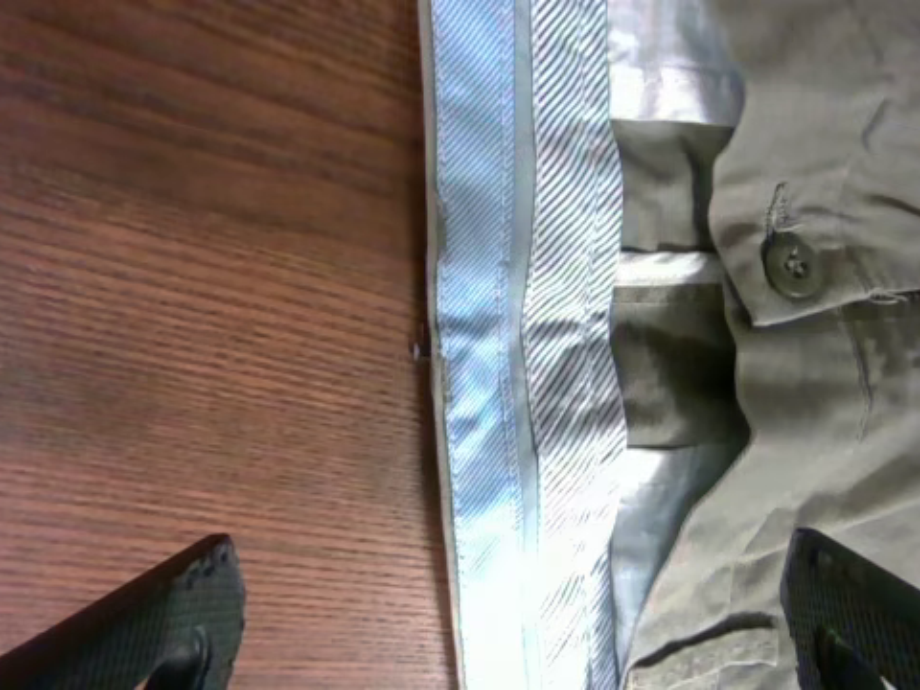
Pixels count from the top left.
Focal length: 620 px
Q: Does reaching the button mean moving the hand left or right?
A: To grasp the button, the jaws have to slide right.
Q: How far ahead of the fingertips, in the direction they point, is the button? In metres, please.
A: Depth-wise, along the approach, the button lies in front of the fingers by 0.082 metres.
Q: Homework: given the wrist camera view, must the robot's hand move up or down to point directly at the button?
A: To point straight at the button, the robot's hand shifts in its camera picture up.
